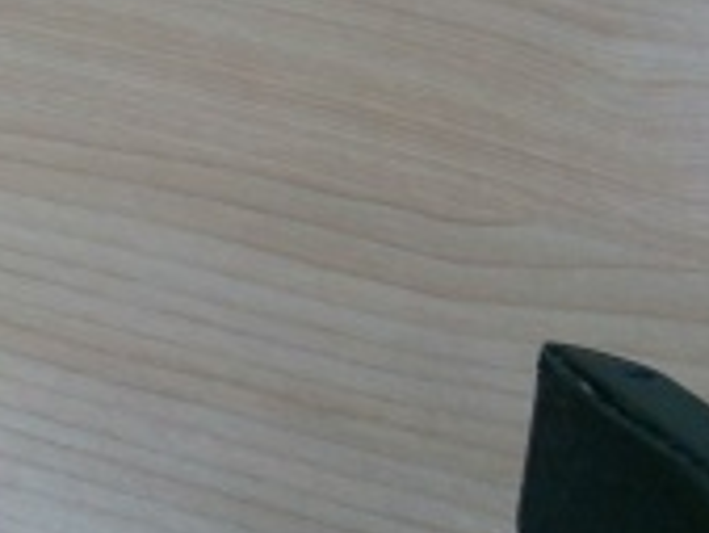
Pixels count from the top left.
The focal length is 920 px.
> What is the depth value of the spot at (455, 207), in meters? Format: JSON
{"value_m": 0.188}
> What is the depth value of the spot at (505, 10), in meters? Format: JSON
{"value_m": 0.228}
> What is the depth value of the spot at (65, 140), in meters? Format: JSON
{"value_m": 0.188}
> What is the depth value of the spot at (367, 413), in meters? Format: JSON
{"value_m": 0.156}
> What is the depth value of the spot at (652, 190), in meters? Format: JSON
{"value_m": 0.196}
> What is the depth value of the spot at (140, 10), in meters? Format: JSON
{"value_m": 0.217}
